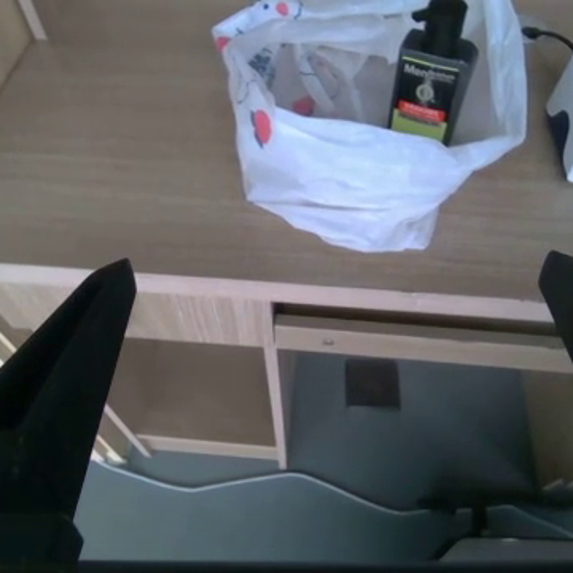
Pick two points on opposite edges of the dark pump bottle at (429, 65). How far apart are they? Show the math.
Physical span ≈ 6.1 cm
Edge pixels: (398, 57), (470, 76)
Span in pixels = √((470 − 398)² + (76 − 57)²) = 74 px
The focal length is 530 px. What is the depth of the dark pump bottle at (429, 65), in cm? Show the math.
Depth = focal length × physical span ÷ span in pixels = 530 × 6.1 ÷ 74 = 43.7 cm
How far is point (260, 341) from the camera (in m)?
0.535
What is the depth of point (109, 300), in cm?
11.1
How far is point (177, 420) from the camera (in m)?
0.948
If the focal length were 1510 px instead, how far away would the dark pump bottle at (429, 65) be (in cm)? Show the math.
Depth = focal length × physical span ÷ span in pixels = 1510 × 6.1 ÷ 74 = 124.5 cm
